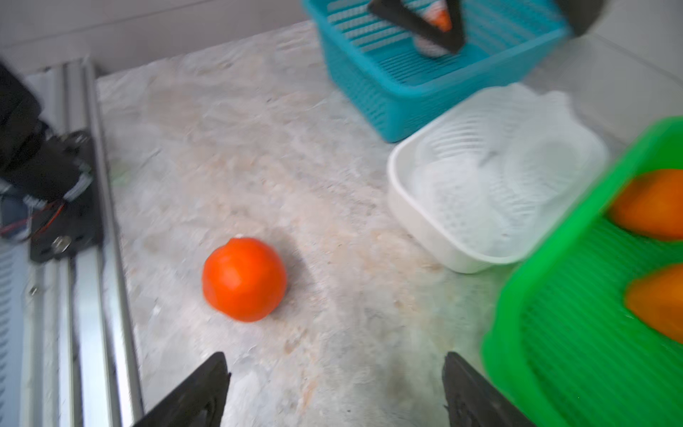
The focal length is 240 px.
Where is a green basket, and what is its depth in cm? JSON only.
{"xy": [580, 363], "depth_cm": 23.7}
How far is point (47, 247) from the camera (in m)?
0.281
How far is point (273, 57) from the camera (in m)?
0.479
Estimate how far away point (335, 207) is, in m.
0.323
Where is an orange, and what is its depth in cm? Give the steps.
Pixel: (245, 276)
Opposite edges: (207, 258), (281, 299)
Size in pixels = √((281 − 207)² + (299 − 258)²) = 85 px
Actual size ≈ 7.8 cm
Distance from the camera = focal length × actual size / size in pixels = 240 × 7.8 / 85 = 22.0 cm
